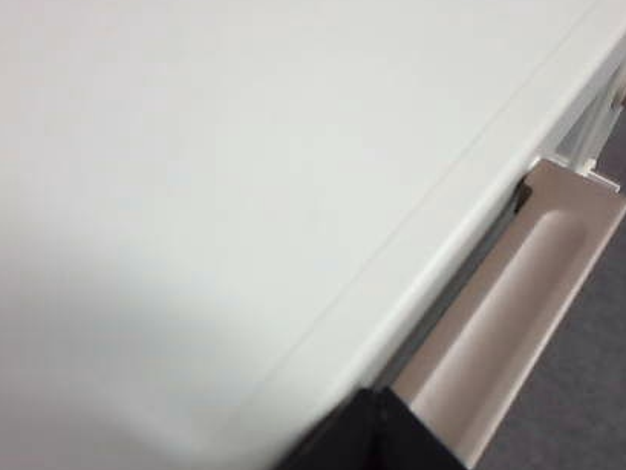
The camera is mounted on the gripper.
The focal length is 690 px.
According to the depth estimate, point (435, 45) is eighteen centimetres from the camera.
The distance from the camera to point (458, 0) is twenty centimetres.
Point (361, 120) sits seventeen centimetres from the camera.
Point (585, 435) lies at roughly thirty-three centimetres from the camera.
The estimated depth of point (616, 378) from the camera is thirty-five centimetres.
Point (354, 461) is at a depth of ten centimetres.
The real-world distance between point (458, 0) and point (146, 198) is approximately ten centimetres.
